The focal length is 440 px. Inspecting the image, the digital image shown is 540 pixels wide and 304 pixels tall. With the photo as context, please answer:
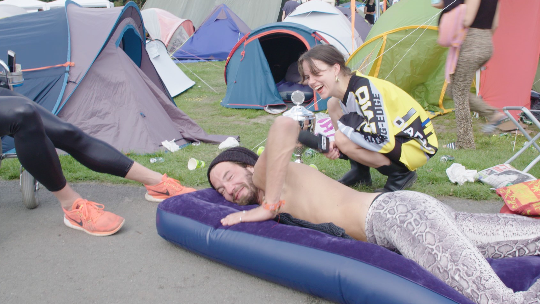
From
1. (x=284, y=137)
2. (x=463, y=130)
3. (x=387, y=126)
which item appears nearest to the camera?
(x=284, y=137)

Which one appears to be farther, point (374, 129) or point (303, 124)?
point (303, 124)

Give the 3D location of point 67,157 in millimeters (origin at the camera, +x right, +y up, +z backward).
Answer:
(-2069, -59, -4476)

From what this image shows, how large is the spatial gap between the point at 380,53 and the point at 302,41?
56.1 inches

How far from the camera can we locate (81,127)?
4976 millimetres

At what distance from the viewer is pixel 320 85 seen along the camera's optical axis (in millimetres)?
3131

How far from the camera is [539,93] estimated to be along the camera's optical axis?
21.3 feet

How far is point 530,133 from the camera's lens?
18.9ft

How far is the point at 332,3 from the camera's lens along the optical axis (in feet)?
40.4

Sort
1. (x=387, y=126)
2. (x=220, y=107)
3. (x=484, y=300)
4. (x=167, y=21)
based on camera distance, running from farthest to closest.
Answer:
(x=167, y=21), (x=220, y=107), (x=387, y=126), (x=484, y=300)

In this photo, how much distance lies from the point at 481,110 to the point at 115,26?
169 inches

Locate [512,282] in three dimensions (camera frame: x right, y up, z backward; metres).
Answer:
(1.12, -0.60, -2.00)

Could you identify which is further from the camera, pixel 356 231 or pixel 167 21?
pixel 167 21

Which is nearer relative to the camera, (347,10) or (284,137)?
(284,137)

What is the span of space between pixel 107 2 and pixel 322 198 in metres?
22.5

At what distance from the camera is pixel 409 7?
660 centimetres

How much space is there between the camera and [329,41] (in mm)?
7457

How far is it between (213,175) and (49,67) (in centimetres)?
333

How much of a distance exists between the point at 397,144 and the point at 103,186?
2.48 m

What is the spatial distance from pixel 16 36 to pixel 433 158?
4.86 m

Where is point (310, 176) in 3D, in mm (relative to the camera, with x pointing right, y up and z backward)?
(222, -134, -2385)

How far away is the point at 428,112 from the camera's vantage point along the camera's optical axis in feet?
22.3

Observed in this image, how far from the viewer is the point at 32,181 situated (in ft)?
10.6
